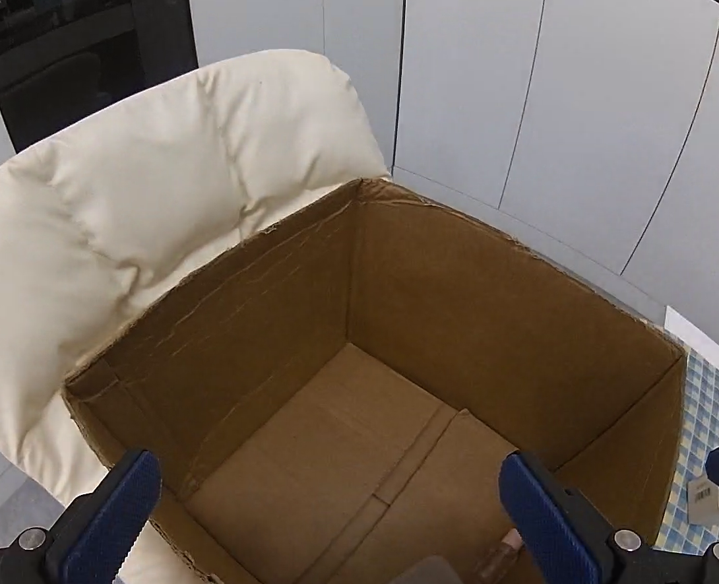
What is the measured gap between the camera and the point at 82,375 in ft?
0.58

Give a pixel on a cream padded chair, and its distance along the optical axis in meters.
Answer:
[101,234], 0.290 meters

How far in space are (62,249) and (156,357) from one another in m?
0.13

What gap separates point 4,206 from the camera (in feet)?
0.71

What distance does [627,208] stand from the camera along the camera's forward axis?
100.5cm

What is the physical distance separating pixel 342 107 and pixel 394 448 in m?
0.37

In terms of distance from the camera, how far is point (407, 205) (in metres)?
0.32

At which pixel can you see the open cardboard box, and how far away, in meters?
(266, 313), 0.324 meters

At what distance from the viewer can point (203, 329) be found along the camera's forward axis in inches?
10.57

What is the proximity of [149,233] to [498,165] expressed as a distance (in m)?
1.16

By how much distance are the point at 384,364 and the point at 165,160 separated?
316mm

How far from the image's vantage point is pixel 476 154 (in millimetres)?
1252

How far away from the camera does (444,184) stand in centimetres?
141.0

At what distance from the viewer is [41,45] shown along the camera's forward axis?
1.280ft

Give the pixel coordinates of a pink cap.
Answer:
[512, 540]

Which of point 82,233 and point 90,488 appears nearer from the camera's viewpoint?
point 90,488

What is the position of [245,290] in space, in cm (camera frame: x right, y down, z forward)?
(-8.3, -0.2, 28.7)

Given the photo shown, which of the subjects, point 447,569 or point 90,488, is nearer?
point 90,488

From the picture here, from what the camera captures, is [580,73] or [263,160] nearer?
[263,160]

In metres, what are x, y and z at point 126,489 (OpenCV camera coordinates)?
(-0.056, 0.047, 0.078)
